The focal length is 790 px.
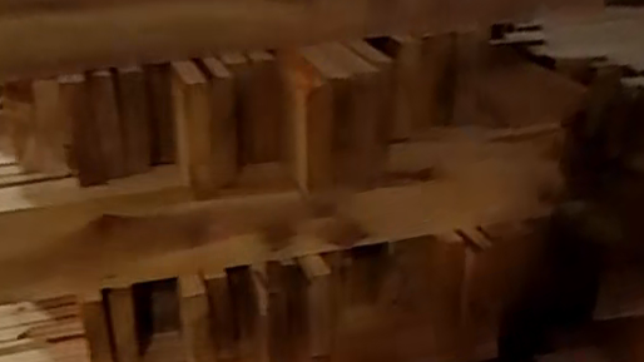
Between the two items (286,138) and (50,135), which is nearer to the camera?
(50,135)

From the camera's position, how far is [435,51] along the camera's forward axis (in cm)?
61.5

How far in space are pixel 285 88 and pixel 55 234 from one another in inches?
8.19

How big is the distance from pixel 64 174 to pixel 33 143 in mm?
32

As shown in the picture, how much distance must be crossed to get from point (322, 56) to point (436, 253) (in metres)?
0.186

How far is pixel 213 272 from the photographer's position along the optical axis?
60.5cm

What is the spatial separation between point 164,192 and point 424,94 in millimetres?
217

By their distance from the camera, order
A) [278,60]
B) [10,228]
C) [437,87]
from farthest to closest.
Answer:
[437,87]
[278,60]
[10,228]

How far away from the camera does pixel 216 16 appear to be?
0.569 meters

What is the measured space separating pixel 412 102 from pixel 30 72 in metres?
0.284

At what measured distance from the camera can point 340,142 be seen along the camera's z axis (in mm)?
544

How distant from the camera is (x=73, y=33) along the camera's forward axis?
0.513m

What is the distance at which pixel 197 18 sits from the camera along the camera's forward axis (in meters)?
0.566

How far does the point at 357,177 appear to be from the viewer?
590 millimetres

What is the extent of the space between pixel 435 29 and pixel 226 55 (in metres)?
0.189

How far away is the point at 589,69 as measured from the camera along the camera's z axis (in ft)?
2.954

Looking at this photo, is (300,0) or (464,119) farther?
(464,119)

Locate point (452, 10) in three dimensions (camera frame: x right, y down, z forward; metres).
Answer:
(0.101, -0.132, 0.633)

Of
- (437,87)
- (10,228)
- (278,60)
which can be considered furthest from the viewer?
(437,87)

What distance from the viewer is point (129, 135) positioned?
59.4 centimetres

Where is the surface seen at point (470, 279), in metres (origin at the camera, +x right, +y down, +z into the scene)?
(0.122, 0.082, 0.661)

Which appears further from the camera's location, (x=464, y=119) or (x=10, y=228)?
(x=464, y=119)

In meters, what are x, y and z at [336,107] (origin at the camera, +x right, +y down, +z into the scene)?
(0.009, -0.048, 0.521)
